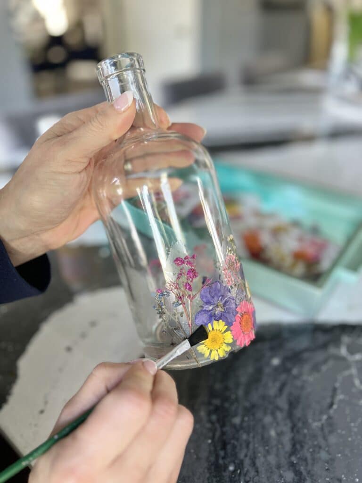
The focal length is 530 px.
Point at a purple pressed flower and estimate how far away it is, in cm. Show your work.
Pixel: (216, 305)
Opposite edges: (206, 325), (223, 285)
Size in pixels = sqrt((223 - 206)^2 + (325 - 285)^2) = 43 px
Real size: about 2.7 cm
Depth = focal length * real size / size in pixels = 530 * 2.7 / 43 = 33.3 cm
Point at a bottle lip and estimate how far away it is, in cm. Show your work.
Pixel: (119, 64)
Opposite edges: (96, 71), (142, 58)
Size in pixels = sqrt((142 - 96)^2 + (71 - 58)^2) = 48 px
Real size: about 2.9 cm
Depth = focal length * real size / size in pixels = 530 * 2.9 / 48 = 32.0 cm
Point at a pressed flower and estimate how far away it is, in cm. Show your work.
Pixel: (244, 324)
Opposite edges: (242, 346), (246, 302)
Size in pixels = sqrt((246 - 242)^2 + (346 - 302)^2) = 44 px
Real size: about 2.9 cm
Depth = focal length * real size / size in pixels = 530 * 2.9 / 44 = 34.9 cm
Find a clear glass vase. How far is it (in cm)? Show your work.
Pixel: (169, 232)
Opposite edges: (117, 55), (208, 362)
Size in pixels = sqrt((208 - 117)^2 + (362 - 55)^2) = 320 px
Real size: about 23.1 cm
Depth = focal length * real size / size in pixels = 530 * 23.1 / 320 = 38.3 cm
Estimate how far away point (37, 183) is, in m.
0.35
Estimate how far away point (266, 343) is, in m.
0.43
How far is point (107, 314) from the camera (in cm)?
47.1
